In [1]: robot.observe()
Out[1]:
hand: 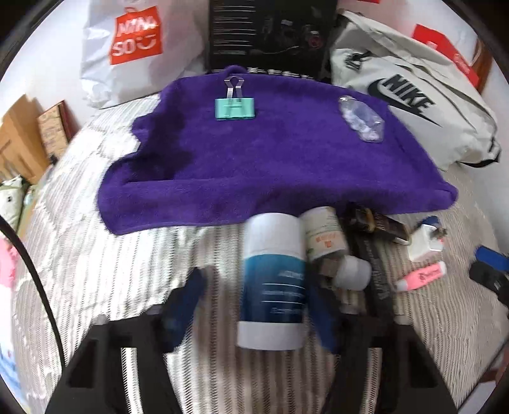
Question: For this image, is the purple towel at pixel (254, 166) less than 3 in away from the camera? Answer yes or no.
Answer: No

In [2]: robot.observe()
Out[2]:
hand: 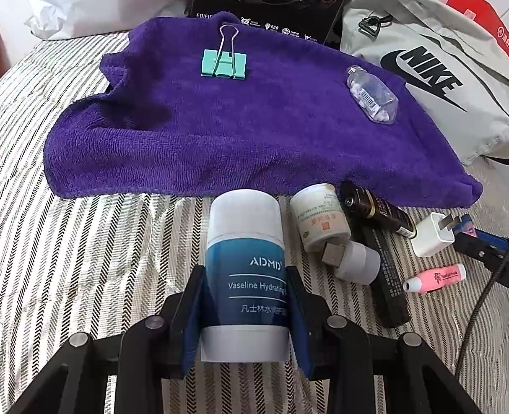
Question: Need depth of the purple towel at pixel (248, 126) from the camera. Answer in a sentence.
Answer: The camera is separated from the purple towel at pixel (248, 126) by 7.5 in.

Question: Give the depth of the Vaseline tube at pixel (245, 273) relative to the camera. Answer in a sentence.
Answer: From the lens, the Vaseline tube at pixel (245, 273) is about 3.6 in away.

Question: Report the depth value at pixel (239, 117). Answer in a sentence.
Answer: From where the picture was taken, pixel (239, 117) is about 7.6 in away.

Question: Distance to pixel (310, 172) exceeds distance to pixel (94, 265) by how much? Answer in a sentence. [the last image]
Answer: The depth gap between pixel (94, 265) and the farther pixel (310, 172) is 1.4 in.

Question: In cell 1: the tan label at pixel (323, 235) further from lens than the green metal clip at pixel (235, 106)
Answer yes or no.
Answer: No

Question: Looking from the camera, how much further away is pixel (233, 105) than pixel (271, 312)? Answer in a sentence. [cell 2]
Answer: The extra depth of pixel (233, 105) over pixel (271, 312) is 4.5 in.

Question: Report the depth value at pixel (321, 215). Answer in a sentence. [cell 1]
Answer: The distance from the camera to pixel (321, 215) is 4.8 in.

